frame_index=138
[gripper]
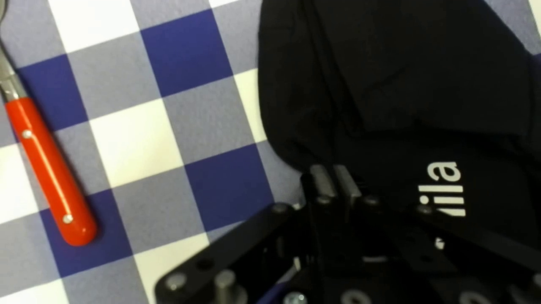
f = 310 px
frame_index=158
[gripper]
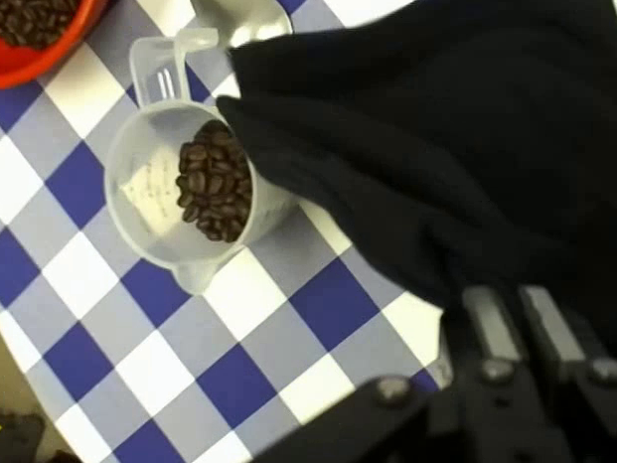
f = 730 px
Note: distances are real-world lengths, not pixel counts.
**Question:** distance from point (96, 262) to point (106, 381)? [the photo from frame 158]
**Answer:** 7.9 cm

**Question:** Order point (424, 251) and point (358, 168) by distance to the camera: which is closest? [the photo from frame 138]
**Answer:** Point (424, 251)

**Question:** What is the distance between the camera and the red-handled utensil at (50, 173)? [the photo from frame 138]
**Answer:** 16.3 cm

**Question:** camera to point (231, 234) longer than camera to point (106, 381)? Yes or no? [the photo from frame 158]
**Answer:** No

